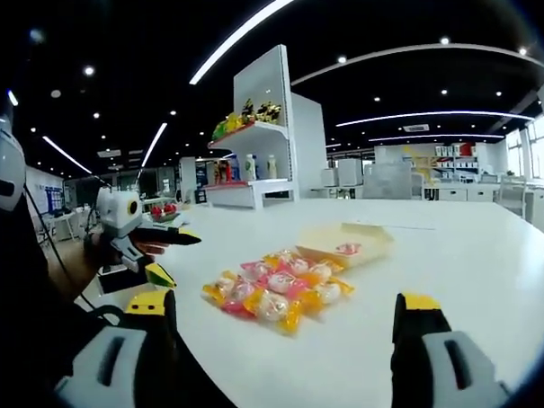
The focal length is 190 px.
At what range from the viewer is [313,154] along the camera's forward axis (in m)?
3.348

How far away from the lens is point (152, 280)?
0.215 meters

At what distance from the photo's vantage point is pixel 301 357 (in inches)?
5.18

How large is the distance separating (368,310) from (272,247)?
0.296 metres

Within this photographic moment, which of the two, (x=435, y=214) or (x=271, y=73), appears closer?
(x=435, y=214)

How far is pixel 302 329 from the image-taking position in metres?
0.171

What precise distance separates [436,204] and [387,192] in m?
0.711

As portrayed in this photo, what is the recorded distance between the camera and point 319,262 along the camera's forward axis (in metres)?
0.296

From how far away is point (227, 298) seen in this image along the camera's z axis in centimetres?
22.3

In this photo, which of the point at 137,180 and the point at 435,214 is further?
the point at 137,180

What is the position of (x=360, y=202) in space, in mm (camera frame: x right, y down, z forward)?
(496, -8, 993)

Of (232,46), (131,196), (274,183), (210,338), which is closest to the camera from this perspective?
(210,338)

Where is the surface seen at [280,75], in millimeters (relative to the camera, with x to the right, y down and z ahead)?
(54, -983, 1219)

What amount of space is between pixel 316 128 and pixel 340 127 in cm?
190.5

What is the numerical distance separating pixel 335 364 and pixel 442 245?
0.366 meters

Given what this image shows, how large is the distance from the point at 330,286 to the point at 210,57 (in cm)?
260.5

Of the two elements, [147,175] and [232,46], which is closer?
[232,46]

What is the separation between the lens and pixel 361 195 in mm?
2377

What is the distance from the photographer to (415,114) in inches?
136.46

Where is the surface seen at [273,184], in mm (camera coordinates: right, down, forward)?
(11, -121, 1191)

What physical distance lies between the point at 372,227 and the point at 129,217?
506mm

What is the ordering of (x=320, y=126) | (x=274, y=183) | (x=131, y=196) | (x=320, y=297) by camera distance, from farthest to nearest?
(x=320, y=126) → (x=274, y=183) → (x=131, y=196) → (x=320, y=297)

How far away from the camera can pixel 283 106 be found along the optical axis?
1.254m
